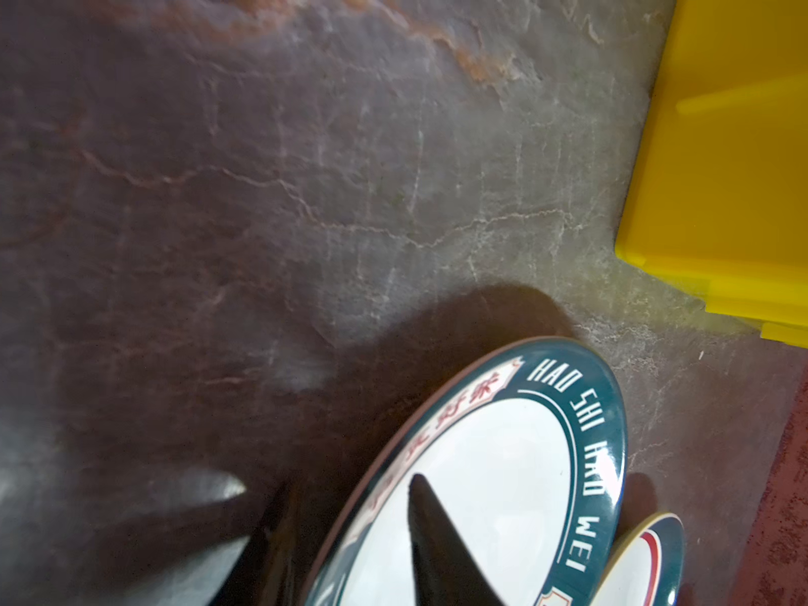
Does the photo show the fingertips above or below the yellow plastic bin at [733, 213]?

In the photo, the fingertips are below the yellow plastic bin at [733, 213].

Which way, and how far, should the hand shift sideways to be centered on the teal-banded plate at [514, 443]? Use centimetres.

6.1 centimetres to the right.

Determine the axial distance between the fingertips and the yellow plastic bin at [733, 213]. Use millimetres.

67 millimetres forward.

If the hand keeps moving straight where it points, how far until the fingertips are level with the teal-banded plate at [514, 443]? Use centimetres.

The teal-banded plate at [514, 443] is 3.1 centimetres ahead.

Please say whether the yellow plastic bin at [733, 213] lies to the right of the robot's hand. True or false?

true

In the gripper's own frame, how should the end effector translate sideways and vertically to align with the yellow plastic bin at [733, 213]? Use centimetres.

You'd move 14.4 centimetres to the right and 5.7 centimetres up.

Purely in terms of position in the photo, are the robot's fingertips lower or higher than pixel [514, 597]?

The robot's fingertips are higher in the photo.

